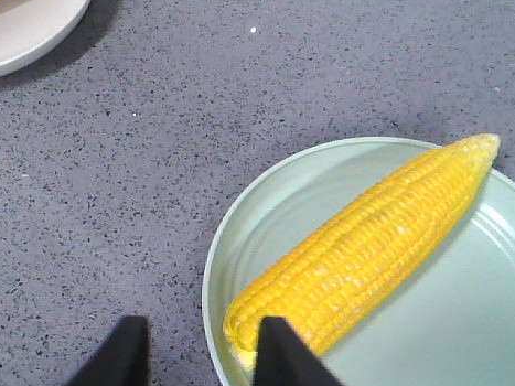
More than 3 cm wide: is that true of the cob seen at column 349, row 265? Write 1 for yes and 0 for no. Answer: 1
